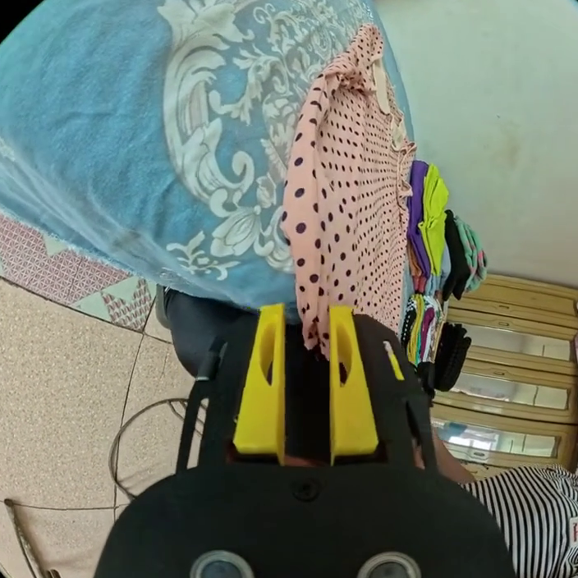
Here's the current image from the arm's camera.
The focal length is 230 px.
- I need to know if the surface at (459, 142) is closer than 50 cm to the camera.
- Nope.
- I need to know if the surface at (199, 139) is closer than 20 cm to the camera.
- Yep.
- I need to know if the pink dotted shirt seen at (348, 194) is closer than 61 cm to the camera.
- Yep.
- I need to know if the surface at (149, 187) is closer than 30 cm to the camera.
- Yep.
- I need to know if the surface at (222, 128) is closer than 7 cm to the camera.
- Nope.
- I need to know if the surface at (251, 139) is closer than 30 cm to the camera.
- Yep.
